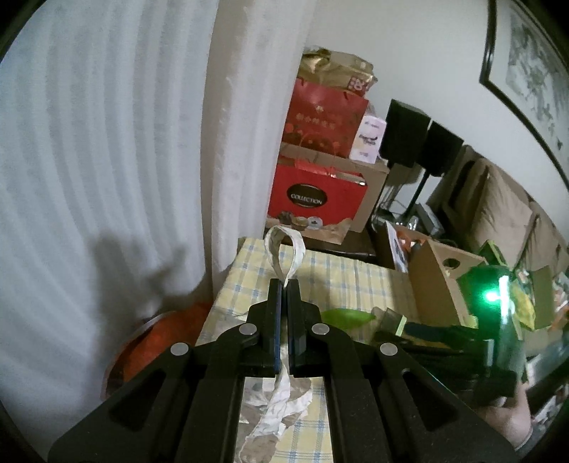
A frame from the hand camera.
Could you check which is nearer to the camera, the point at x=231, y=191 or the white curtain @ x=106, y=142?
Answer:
The white curtain @ x=106, y=142.
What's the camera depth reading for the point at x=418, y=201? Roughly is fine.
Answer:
109 cm.
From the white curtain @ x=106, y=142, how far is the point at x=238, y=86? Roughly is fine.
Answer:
16 cm.
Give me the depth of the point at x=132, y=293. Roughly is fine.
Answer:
31 cm.
